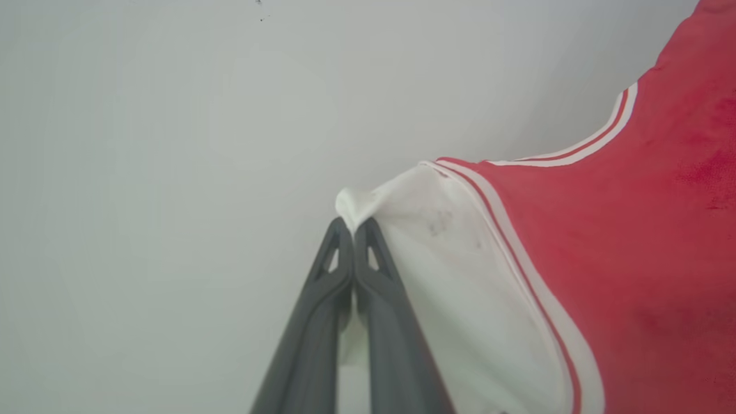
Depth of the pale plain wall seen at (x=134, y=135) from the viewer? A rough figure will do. Around 33 centimetres.
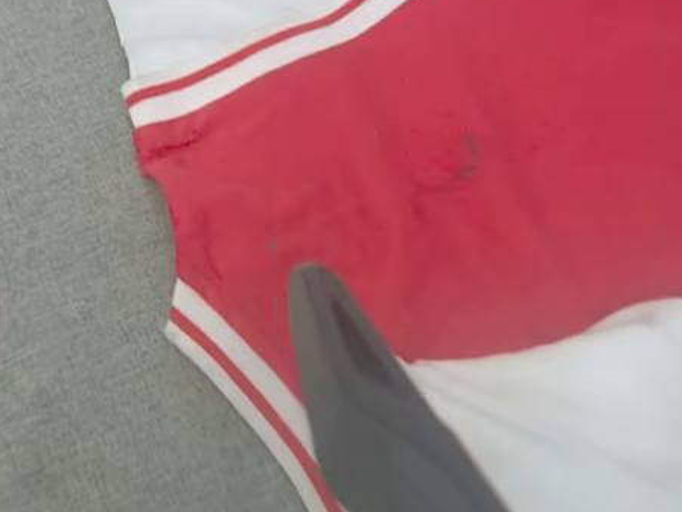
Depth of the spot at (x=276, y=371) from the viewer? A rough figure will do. Around 21 centimetres.
